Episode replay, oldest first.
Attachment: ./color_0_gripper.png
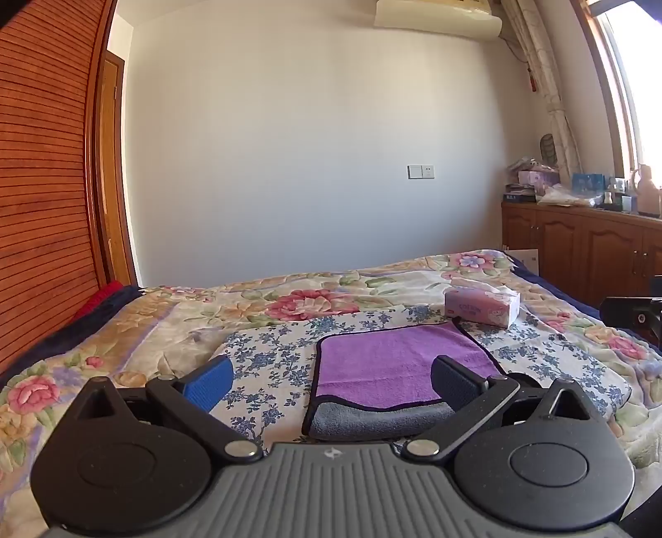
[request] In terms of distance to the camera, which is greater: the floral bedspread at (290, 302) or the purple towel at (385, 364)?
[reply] The floral bedspread
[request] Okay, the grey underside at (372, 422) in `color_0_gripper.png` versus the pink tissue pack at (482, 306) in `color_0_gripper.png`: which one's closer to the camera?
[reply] The grey underside
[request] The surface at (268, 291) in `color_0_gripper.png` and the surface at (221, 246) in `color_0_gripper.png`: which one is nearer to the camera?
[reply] The surface at (268, 291) in `color_0_gripper.png`
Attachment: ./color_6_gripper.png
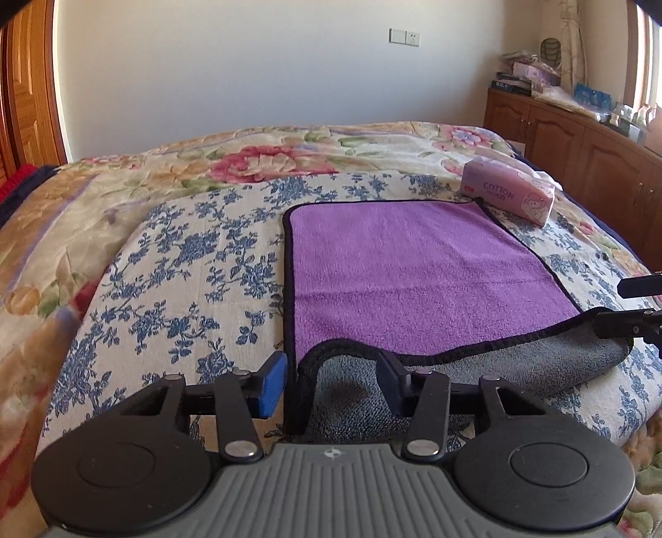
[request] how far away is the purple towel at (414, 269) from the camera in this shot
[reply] 0.28 m
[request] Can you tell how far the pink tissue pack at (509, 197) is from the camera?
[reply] 0.41 m
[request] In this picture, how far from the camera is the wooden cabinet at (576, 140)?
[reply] 0.93 m
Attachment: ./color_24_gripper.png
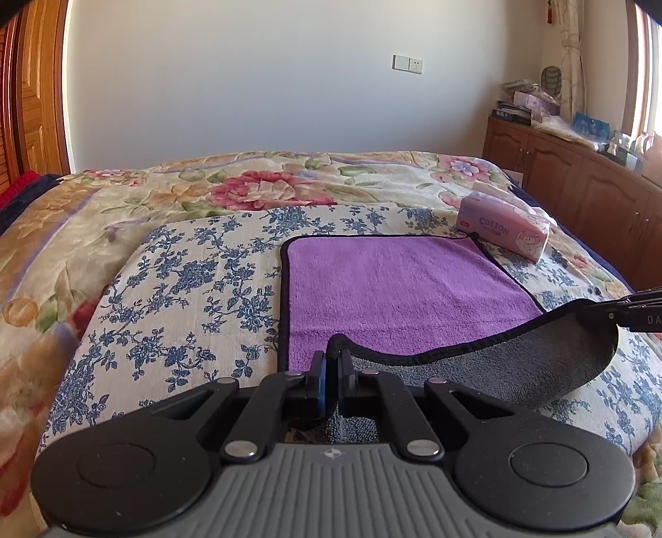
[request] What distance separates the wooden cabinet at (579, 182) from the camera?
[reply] 0.98 m
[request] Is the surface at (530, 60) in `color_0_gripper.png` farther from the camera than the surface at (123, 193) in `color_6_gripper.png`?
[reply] Yes
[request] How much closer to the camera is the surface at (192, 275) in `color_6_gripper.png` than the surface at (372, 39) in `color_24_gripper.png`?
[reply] 0.92 m
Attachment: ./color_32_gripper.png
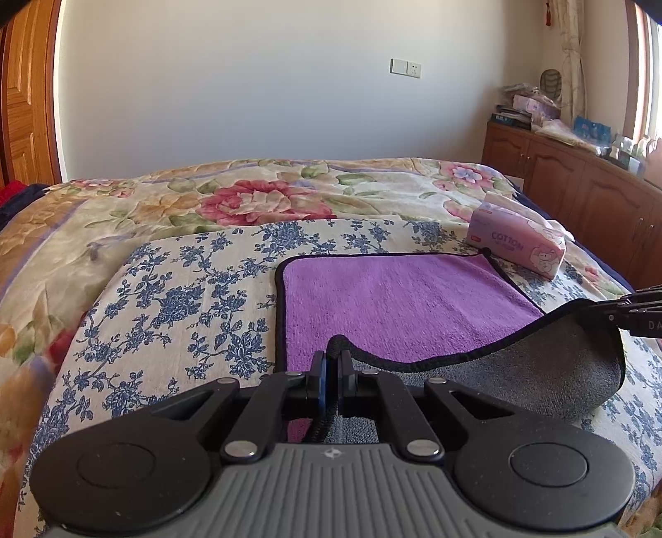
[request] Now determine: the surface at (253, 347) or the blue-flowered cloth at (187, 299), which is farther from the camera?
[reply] The blue-flowered cloth at (187, 299)
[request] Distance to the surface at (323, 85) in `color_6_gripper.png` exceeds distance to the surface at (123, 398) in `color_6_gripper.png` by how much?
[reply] 1.16 m
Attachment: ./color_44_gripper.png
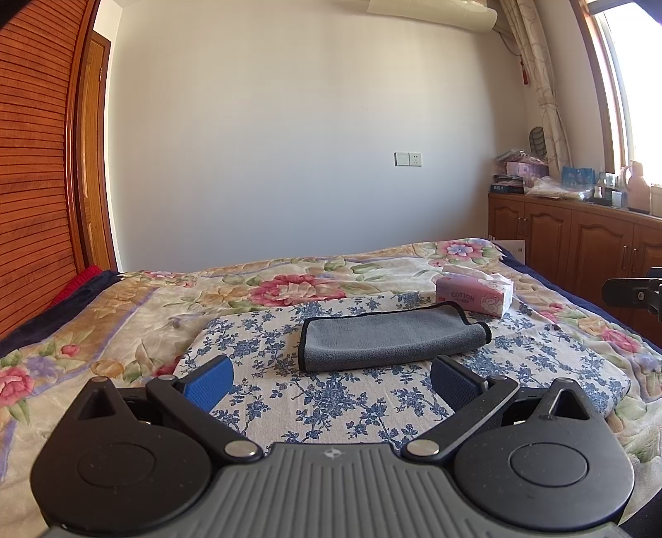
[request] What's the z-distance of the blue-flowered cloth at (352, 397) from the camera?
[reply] 0.36 m
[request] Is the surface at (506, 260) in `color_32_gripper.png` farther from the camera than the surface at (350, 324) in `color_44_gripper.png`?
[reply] No
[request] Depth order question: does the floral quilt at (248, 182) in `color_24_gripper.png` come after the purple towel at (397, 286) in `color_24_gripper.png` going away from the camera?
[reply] Yes
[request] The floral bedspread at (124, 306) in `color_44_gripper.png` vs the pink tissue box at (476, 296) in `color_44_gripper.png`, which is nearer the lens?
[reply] The pink tissue box
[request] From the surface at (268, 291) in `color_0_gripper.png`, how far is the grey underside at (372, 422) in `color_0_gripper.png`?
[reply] 0.76 m
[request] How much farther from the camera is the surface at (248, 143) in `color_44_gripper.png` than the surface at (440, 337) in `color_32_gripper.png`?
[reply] 1.35 m
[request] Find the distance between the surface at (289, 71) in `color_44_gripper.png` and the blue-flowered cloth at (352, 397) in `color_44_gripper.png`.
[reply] 1.83 m
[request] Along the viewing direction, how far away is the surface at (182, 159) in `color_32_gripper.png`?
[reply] 1.35 m
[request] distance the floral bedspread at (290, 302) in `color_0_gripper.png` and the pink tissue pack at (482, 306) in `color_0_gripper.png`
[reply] 0.56 m
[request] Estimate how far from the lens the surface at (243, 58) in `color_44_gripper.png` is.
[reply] 1.42 m
